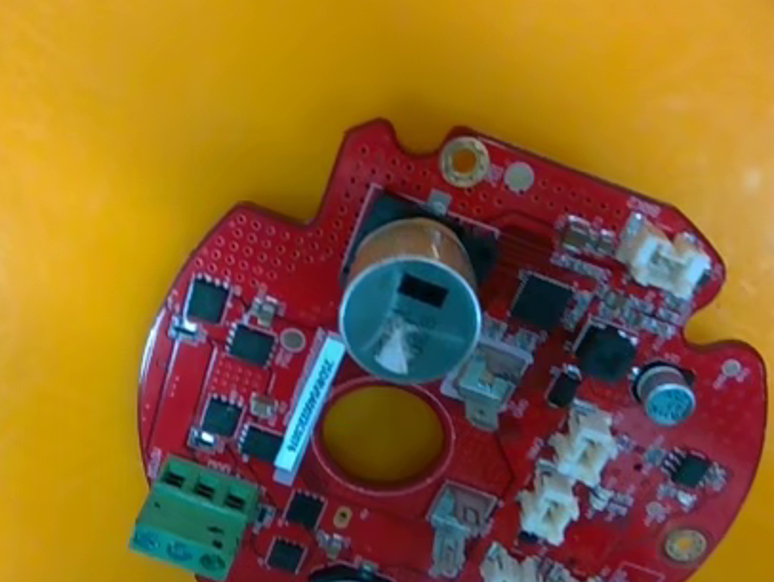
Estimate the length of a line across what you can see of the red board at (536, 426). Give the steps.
Real size: about 8.9 cm
Opposite edges: (165, 303), (744, 496)
Size in pixels = sqrt((744 - 165)^2 + (496 - 303)^2) = 610 px
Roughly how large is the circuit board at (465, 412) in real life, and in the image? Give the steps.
Real size: about 8.9 cm
Opposite edges: (166, 300), (734, 513)
Size in pixels = sqrt((734 - 166)^2 + (513 - 300)^2) = 607 px
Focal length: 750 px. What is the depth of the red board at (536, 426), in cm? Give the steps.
Distance from the camera = focal length * real size / size in pixels = 750 * 8.9 / 610 = 10.9 cm
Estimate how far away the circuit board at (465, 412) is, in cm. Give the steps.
Distance from the camera = focal length * real size / size in pixels = 750 * 8.9 / 607 = 11.0 cm
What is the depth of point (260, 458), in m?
0.116
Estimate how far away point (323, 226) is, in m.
0.098
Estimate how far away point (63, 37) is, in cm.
8.9
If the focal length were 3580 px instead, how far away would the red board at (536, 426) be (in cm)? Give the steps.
Distance from the camera = focal length * real size / size in pixels = 3580 * 8.9 / 610 = 52.2 cm
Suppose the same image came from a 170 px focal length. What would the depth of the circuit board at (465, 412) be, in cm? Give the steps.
Distance from the camera = focal length * real size / size in pixels = 170 * 8.9 / 607 = 2.5 cm
